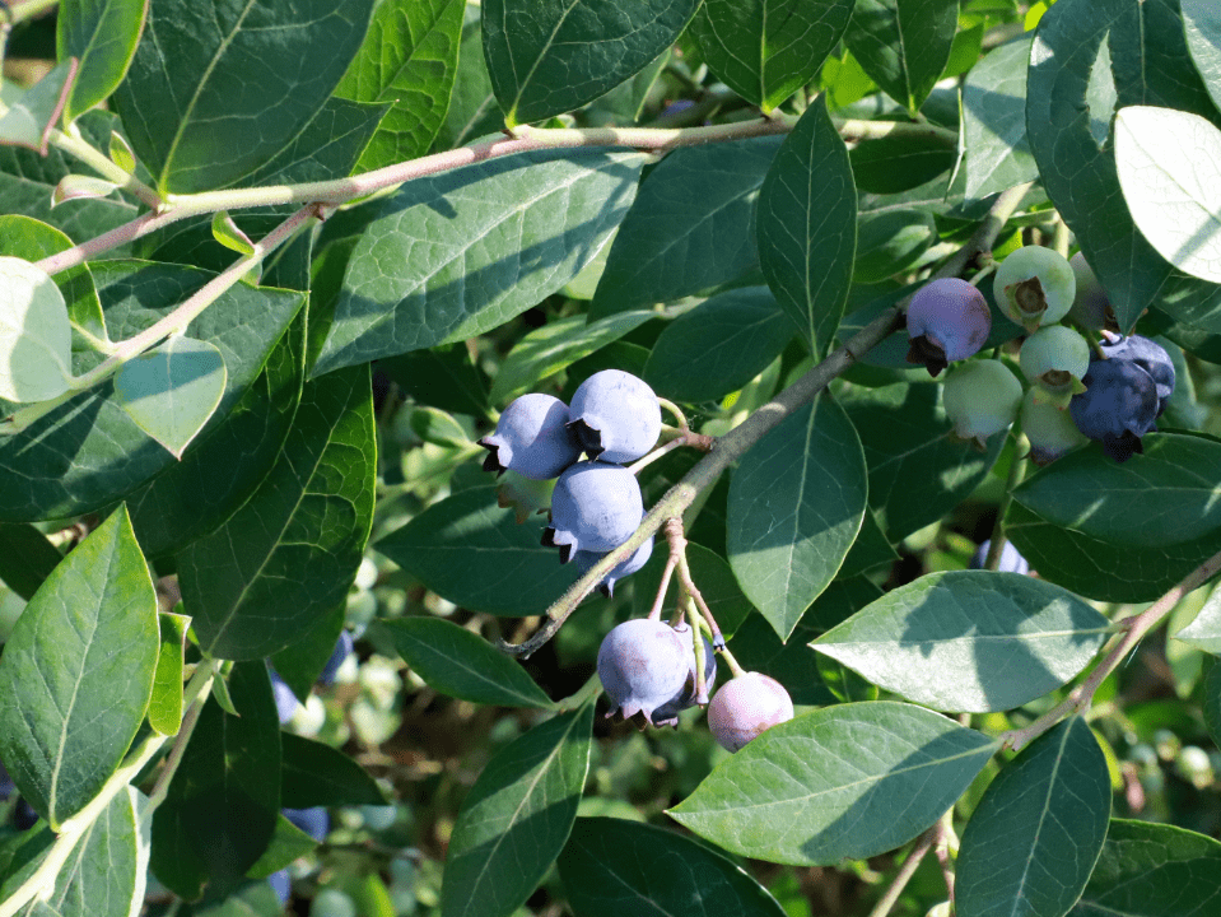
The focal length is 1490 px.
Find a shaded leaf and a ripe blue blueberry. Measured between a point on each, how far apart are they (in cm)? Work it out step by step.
Shaded leaf: pixel (835, 785), depth ≈ 20.5 cm
Ripe blue blueberry: pixel (642, 666), depth ≈ 19.7 cm
Gap across the image ≈ 3.2 cm
Depth gap = 20.5 - 19.7 = 0.8 cm
Total distance = sqrt(gap across the image^2 + depth gap^2) = sqrt(3.2^2 + 0.8^2) = 3.3 cm
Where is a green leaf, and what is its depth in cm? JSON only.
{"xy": [474, 248], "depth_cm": 22.4}
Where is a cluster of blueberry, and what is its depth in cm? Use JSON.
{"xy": [1045, 358], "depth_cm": 21.7}
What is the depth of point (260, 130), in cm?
19.4
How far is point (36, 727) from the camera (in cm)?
21.3
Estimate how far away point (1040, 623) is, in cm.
21.8
